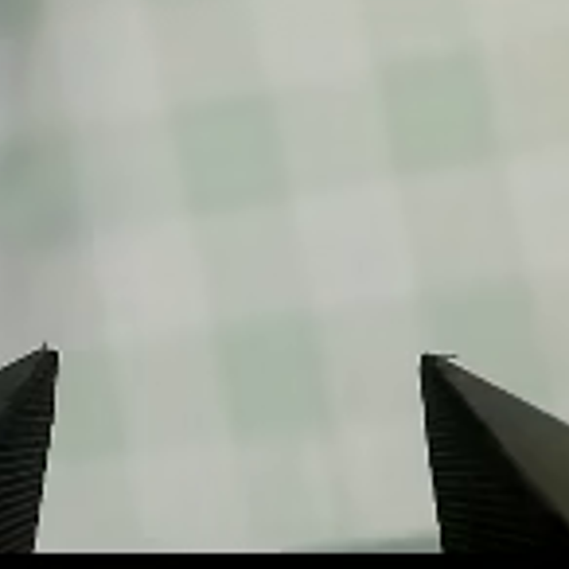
Tell me the distance from the camera to the surface at (528,418).
100 millimetres.
Depth reading at the surface at (173,79)?
341 millimetres.
For this image, determine the depth of the surface at (294,403).
342 millimetres.
What depth would a depth sensor at the camera report for the surface at (286,337)?
342 millimetres.
Depth to the surface at (305,411), please.
341 millimetres.
Find the distance between the surface at (177,142) and the camera.
342 millimetres.
What's the spatial distance between the surface at (286,337) and the surface at (173,79)?
103 millimetres.
